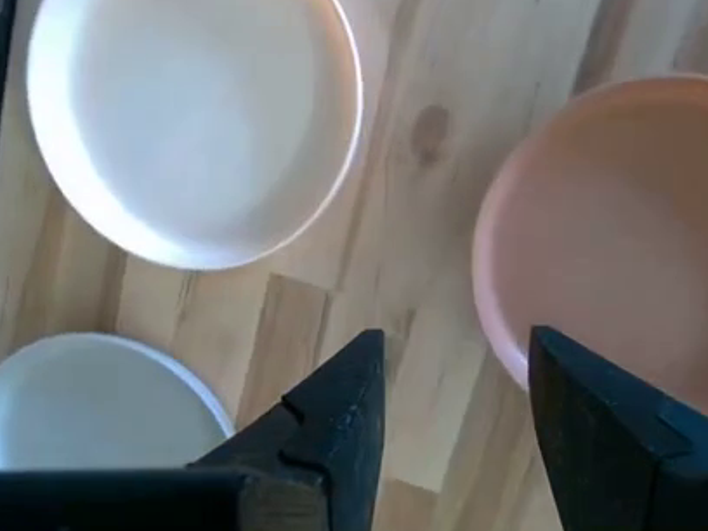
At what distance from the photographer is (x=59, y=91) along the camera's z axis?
333 mm

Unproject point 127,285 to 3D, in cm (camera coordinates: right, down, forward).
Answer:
(-13.8, 1.2, 35.9)

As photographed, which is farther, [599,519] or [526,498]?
[526,498]

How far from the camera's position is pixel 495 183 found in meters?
0.294

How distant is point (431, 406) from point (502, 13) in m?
0.221

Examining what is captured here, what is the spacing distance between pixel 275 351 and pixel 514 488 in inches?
6.48

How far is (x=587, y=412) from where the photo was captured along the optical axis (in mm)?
76

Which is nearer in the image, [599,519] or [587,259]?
[599,519]

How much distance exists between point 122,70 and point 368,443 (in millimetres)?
313

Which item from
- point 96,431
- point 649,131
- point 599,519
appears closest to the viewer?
point 599,519

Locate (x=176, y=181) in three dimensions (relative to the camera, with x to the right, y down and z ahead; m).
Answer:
(-0.103, -0.049, 0.338)

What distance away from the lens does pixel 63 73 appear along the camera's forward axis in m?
0.332

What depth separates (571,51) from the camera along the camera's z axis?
278mm

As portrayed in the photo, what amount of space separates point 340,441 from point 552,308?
26.4cm

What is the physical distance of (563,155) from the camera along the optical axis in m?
0.288

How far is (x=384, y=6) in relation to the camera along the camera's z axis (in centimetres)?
29.5

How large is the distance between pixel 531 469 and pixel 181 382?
8.62 inches

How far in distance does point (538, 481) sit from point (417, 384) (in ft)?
0.302

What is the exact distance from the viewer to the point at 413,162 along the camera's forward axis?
1.006ft

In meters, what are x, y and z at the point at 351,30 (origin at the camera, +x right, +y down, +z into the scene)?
(-0.001, -0.126, 0.301)

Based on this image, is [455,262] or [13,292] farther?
[13,292]

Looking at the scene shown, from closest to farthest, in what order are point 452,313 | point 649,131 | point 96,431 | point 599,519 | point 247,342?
1. point 599,519
2. point 649,131
3. point 452,313
4. point 247,342
5. point 96,431

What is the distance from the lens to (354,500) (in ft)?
0.248
